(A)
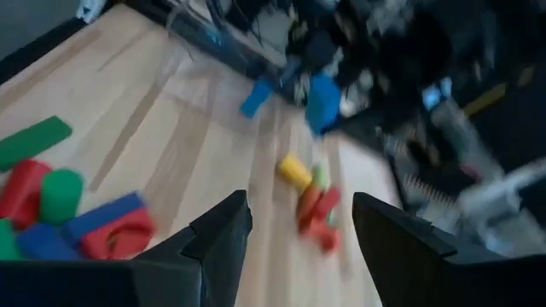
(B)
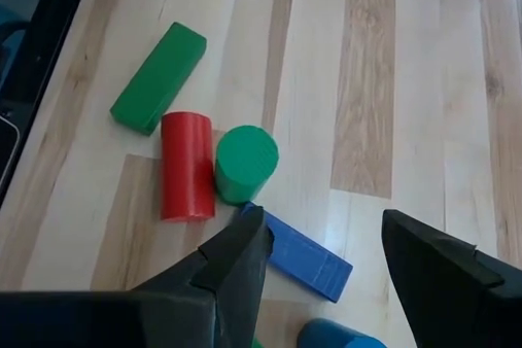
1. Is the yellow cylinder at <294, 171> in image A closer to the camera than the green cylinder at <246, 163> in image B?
Nope.
